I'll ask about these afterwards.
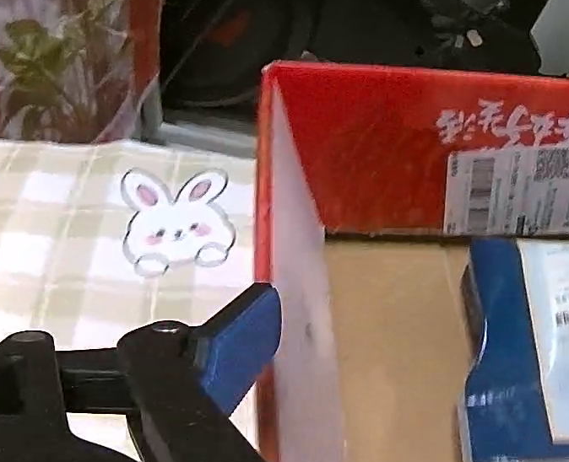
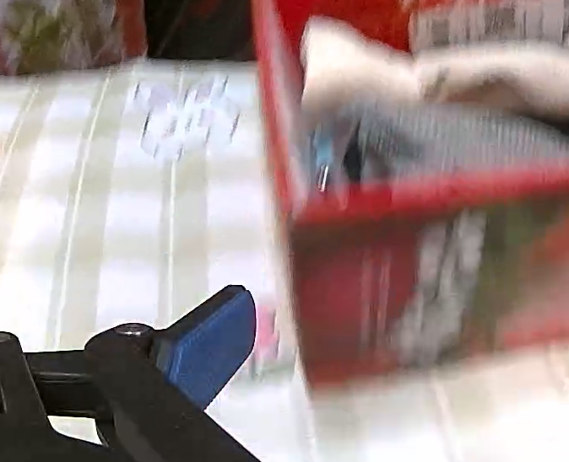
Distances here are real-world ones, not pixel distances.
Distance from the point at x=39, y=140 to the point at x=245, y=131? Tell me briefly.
I get 16.0 centimeters.
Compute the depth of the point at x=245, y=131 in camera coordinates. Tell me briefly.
Estimated at 44.5 centimeters.
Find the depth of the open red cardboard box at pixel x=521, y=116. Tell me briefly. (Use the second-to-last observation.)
Approximately 32.4 centimeters.
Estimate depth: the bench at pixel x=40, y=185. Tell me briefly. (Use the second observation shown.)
Depth: 41.7 centimeters.
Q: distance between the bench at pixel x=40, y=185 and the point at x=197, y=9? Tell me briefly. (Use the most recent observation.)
~80.4 centimeters
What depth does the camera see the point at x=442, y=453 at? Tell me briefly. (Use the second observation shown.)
That's 27.7 centimeters.
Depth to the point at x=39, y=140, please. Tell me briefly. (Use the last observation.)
It's 45.1 centimeters away.
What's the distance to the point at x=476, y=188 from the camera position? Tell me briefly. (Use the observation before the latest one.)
35.9 centimeters or so.
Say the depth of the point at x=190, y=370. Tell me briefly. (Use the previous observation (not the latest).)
Depth: 9.3 centimeters.
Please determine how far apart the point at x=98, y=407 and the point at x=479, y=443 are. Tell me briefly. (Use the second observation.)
Best guess: 22.9 centimeters.
